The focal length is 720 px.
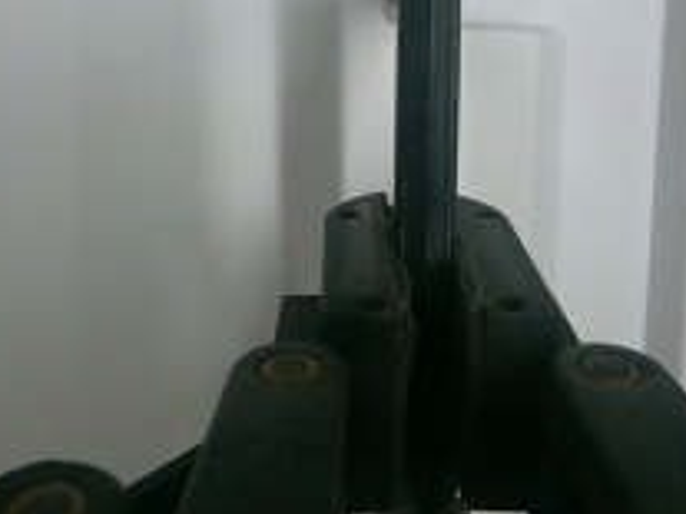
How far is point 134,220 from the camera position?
0.453 feet

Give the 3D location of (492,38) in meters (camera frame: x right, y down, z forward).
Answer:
(0.030, -0.044, 0.144)

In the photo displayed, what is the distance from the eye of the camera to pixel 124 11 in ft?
0.42

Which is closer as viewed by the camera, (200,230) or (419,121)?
(419,121)

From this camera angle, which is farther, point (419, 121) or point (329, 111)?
point (329, 111)

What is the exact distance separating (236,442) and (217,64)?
0.09 m

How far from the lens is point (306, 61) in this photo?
0.460 ft

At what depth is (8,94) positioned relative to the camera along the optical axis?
124 mm

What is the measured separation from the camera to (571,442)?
6.7cm

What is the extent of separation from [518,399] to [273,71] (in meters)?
0.09

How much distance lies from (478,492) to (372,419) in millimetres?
15

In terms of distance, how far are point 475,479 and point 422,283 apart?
0.02m

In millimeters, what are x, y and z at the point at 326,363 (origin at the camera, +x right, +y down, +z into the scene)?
(-2, 11, 74)

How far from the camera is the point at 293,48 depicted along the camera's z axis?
0.14m

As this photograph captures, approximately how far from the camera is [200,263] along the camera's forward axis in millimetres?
144

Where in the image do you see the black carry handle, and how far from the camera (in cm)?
(429, 48), 8.1 cm

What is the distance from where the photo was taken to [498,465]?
79 millimetres

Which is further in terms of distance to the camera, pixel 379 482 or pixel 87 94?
pixel 87 94
